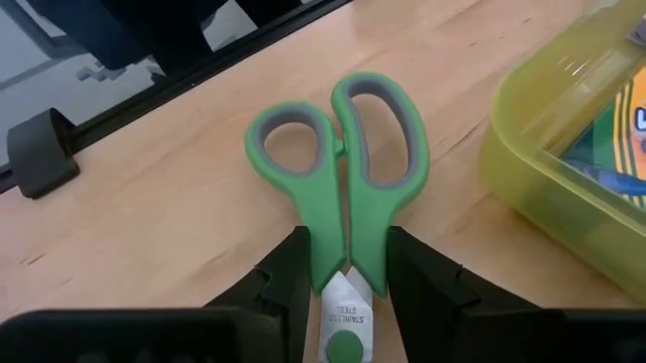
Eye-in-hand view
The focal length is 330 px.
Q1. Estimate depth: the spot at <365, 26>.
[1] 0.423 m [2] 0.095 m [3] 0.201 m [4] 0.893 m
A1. 3

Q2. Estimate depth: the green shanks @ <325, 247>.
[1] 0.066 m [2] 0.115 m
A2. 2

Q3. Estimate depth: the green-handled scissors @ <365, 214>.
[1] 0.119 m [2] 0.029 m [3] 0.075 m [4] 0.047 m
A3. 1

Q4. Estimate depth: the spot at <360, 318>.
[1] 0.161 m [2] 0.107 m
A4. 2

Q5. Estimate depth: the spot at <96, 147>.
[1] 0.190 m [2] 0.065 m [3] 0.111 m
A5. 1

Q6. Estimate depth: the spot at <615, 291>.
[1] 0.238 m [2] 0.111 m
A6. 2

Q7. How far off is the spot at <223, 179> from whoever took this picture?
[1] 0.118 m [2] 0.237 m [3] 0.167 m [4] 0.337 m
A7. 3

